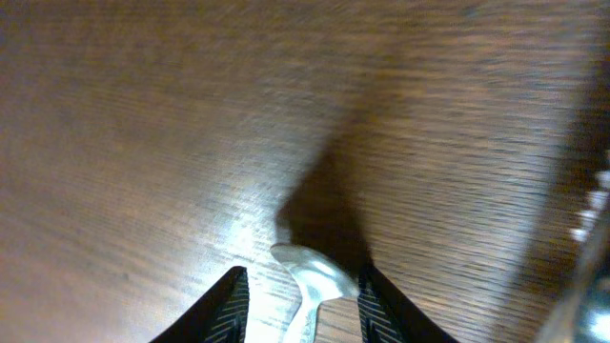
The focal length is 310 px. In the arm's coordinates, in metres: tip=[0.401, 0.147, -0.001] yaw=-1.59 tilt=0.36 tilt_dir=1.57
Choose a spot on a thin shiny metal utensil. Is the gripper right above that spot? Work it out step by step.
Thin shiny metal utensil: pixel (325, 282)
Spot straight below the gripper: (309, 267)
Gap right in the picture ≈ 0.005 m
Gap up in the picture ≈ -0.005 m
Picture right, in the arm's axes = (cos(yaw), sin(yaw)) = (cos(-1.59), sin(-1.59)) = (-0.019, -1.000)
Picture up, in the arm's axes = (-sin(yaw), cos(yaw)) = (1.000, -0.019)
Move = gap right · picture right + gap up · picture up = 0.005 · (-0.019, -1.000) + (-0.005) · (1.000, -0.019) = (-0.005, -0.005) m
New position = tip + move = (0.401, 0.147) + (-0.005, -0.005) = (0.396, 0.142) m
Distance to move = √((-0.005)² + (-0.005)²) = 0.007 m
Lined up (within 0.02 m)? 0.007 < 0.02, so yes
